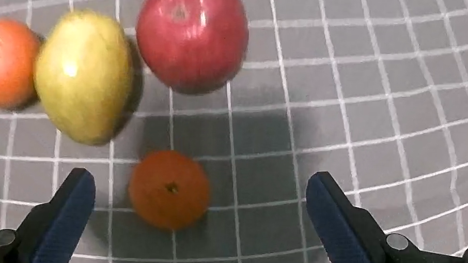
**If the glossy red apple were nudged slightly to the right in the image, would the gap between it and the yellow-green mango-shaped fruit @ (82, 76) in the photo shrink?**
no

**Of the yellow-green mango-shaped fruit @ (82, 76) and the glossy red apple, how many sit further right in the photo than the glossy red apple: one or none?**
none

